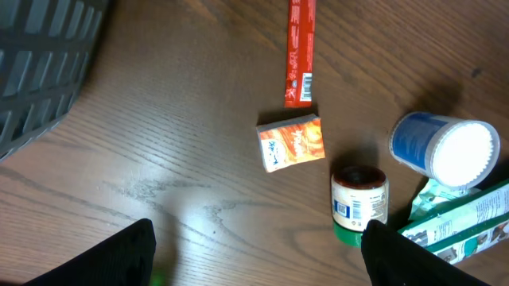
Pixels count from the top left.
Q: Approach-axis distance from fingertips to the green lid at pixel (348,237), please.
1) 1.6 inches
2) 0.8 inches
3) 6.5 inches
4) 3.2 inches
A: 3) 6.5 inches
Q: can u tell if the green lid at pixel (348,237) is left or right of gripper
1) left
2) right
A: 2) right
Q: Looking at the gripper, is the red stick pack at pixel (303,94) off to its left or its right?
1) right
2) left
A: 1) right
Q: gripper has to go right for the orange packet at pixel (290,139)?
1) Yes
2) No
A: 1) Yes
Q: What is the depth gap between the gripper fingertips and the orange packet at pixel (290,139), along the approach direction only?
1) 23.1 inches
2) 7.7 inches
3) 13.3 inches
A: 2) 7.7 inches
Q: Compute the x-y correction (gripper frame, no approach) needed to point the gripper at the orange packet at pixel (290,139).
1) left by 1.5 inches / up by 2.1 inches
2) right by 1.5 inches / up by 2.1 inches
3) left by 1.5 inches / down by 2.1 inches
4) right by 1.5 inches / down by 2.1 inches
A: 4) right by 1.5 inches / down by 2.1 inches
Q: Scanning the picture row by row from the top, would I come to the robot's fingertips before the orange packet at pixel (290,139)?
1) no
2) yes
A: 1) no
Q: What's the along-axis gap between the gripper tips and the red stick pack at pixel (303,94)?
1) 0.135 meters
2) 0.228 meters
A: 2) 0.228 meters
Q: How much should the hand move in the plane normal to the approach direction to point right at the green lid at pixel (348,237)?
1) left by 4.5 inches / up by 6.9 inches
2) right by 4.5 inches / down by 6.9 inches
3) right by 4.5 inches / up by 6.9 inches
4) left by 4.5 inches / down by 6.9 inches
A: 2) right by 4.5 inches / down by 6.9 inches
